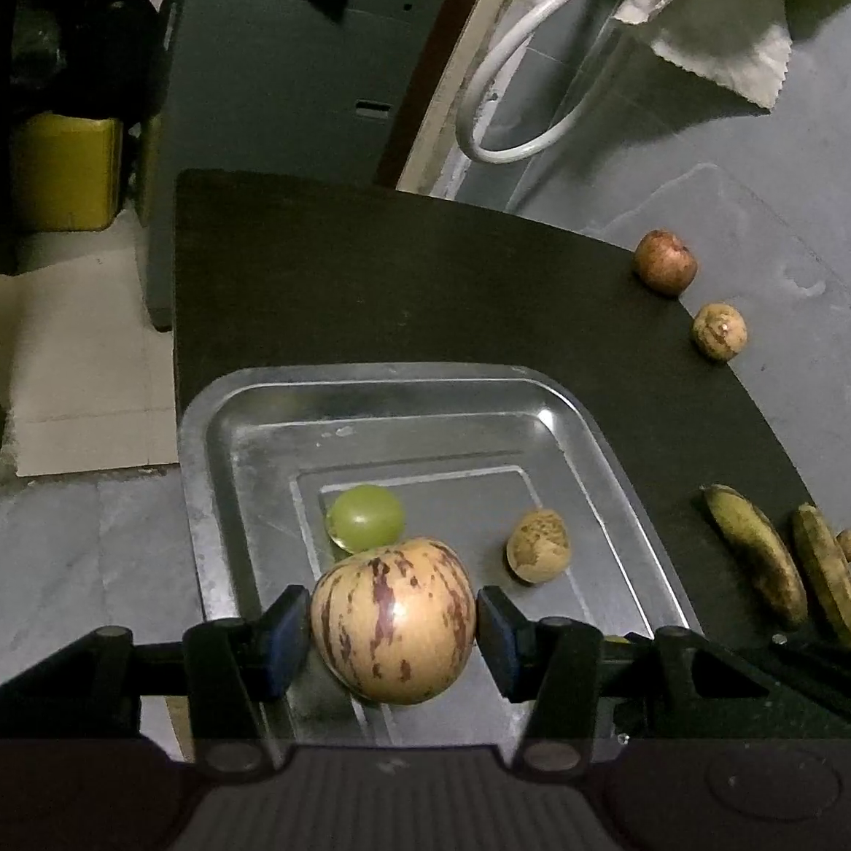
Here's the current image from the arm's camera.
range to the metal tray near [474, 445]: 25.5 centimetres
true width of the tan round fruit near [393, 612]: 4.4 centimetres
